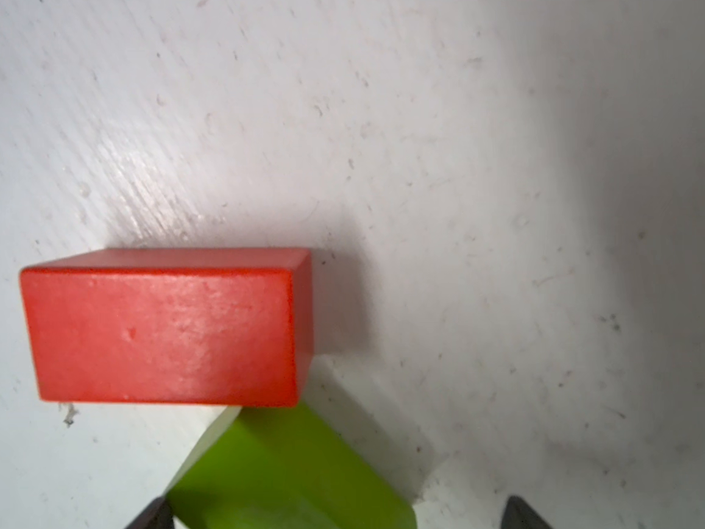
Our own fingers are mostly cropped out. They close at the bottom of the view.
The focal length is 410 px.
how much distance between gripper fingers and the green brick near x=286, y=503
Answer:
Close to 0.013 m.
